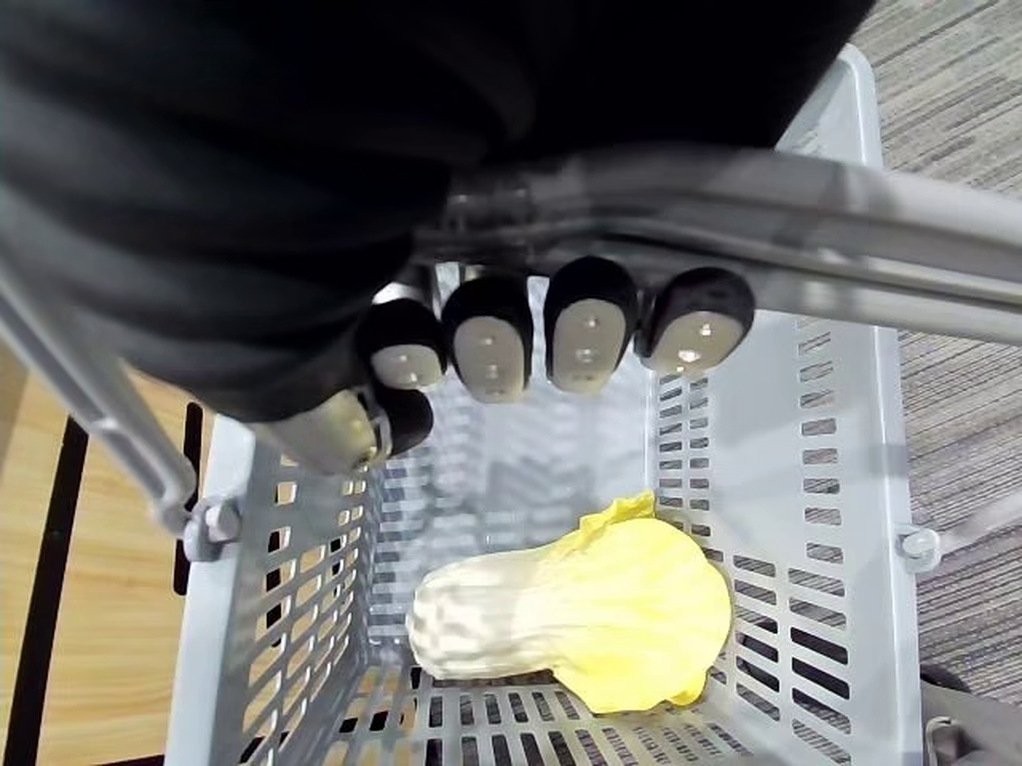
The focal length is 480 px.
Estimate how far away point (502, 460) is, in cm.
36.1
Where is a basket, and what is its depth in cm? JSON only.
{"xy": [772, 455], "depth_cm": 23.9}
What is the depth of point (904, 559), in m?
0.173
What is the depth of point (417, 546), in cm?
34.7
